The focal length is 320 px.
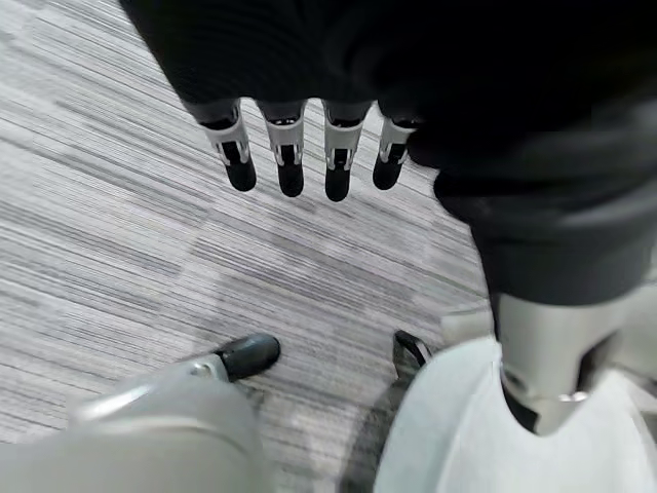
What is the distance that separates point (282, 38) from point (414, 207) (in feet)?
2.513

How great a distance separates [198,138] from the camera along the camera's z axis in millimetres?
679

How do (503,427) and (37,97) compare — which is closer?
(503,427)

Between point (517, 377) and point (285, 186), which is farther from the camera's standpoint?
point (285, 186)

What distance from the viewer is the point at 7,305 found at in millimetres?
517

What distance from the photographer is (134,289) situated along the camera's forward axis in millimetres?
574

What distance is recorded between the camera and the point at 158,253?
60.0 centimetres

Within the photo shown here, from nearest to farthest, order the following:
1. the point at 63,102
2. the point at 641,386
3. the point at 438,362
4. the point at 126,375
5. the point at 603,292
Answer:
the point at 603,292
the point at 641,386
the point at 438,362
the point at 126,375
the point at 63,102

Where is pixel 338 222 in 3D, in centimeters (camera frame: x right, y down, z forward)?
(1.0, -9.3, 72.2)

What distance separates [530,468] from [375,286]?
450 mm

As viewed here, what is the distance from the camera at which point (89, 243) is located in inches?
22.51

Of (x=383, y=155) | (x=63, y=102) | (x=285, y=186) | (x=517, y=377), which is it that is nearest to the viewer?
(x=517, y=377)

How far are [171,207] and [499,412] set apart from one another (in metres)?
0.628

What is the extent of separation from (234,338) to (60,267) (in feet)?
1.042

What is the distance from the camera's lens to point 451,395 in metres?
0.366

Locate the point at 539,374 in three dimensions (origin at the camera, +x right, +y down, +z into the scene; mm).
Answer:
(59, 32, 91)

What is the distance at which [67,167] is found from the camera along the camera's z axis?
593 millimetres

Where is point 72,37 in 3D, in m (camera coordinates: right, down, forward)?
(-0.545, -0.472, 0.660)

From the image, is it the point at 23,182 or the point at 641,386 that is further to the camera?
the point at 23,182

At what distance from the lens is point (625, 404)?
309 mm

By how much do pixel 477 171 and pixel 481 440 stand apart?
13.39 inches

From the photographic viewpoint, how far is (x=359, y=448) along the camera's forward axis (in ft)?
2.039

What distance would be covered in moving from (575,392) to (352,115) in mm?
123
